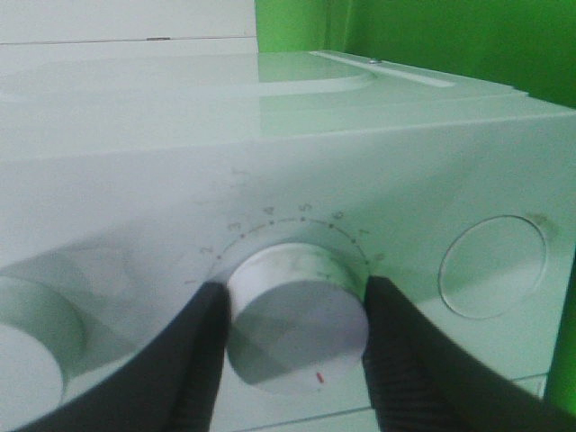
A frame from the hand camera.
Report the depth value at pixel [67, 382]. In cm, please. About 11.1 cm from the camera.
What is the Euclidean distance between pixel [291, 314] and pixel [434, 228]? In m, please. That's roughly 0.046 m.
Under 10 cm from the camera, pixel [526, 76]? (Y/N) N.
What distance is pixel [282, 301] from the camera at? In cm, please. The depth is 10.7 cm.
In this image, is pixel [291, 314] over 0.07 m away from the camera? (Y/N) Y.
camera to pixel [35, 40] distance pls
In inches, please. It's about 28.7 in away.
